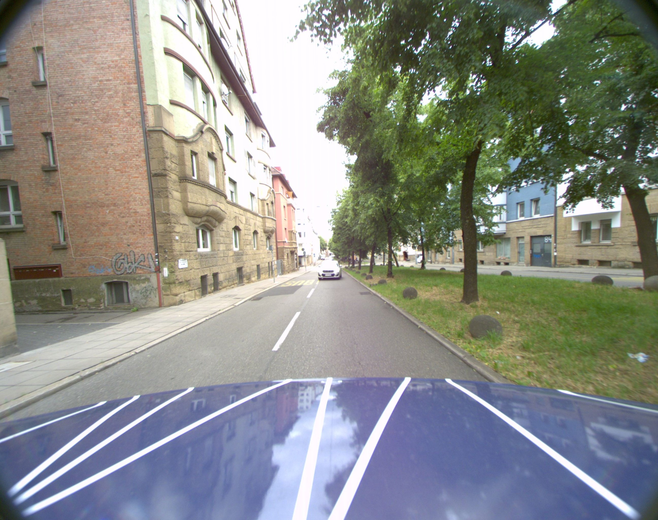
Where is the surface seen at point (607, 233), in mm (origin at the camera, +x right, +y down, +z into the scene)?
(19208, -1972, 16011)

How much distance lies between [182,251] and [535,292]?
13193mm

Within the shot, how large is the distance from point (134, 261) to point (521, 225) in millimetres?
29663

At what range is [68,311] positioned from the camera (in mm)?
9467

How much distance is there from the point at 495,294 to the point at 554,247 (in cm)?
1818

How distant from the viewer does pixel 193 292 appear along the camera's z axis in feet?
34.8

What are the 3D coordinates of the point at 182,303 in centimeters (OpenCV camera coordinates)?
(-625, 172, 978)

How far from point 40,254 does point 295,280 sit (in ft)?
49.4

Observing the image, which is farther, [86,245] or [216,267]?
[216,267]

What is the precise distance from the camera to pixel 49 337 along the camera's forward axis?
625 centimetres

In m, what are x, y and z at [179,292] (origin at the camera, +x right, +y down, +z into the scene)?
(-6.30, 1.23, 9.68)

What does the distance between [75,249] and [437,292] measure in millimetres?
14489

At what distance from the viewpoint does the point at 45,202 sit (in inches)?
365

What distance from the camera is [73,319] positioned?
29.1 ft

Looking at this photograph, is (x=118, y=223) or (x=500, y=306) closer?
(x=500, y=306)

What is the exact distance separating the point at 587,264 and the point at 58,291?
102ft

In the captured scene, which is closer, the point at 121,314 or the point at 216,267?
the point at 121,314

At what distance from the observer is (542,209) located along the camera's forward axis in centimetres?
2008

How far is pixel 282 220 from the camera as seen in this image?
31500mm

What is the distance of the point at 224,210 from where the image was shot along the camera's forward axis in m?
13.0

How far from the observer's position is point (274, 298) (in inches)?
446

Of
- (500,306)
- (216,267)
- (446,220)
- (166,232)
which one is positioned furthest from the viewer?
(446,220)

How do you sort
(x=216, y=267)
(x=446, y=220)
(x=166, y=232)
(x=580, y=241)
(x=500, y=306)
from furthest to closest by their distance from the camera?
(x=580, y=241)
(x=446, y=220)
(x=216, y=267)
(x=166, y=232)
(x=500, y=306)
